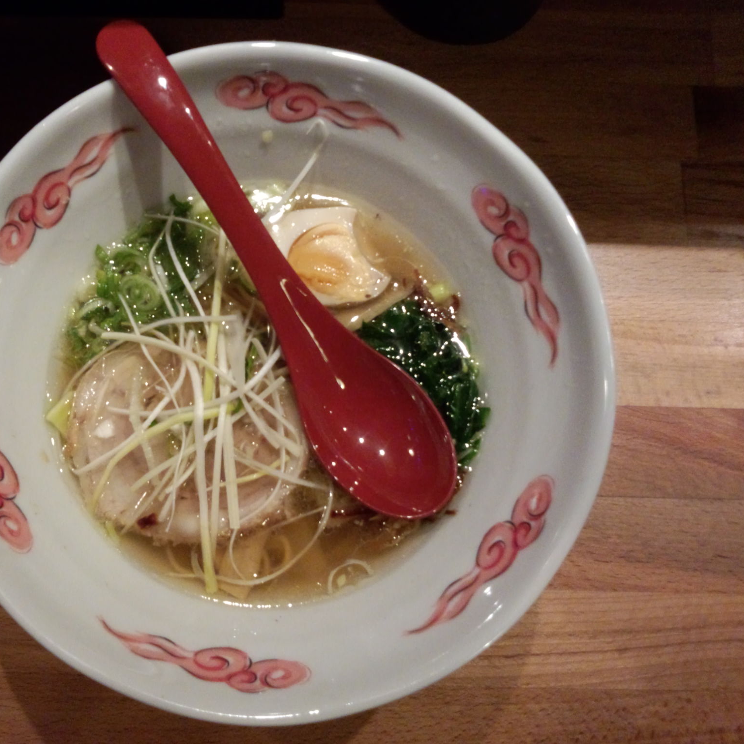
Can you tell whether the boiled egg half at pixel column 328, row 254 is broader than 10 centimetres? no
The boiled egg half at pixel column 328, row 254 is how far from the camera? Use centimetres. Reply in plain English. The z-distance from the camera to the boiled egg half at pixel column 328, row 254 is 28.9 centimetres.
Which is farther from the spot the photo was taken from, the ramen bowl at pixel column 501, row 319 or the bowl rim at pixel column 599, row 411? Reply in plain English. Measured from the camera, the farther of the ramen bowl at pixel column 501, row 319 and the bowl rim at pixel column 599, row 411 is the ramen bowl.
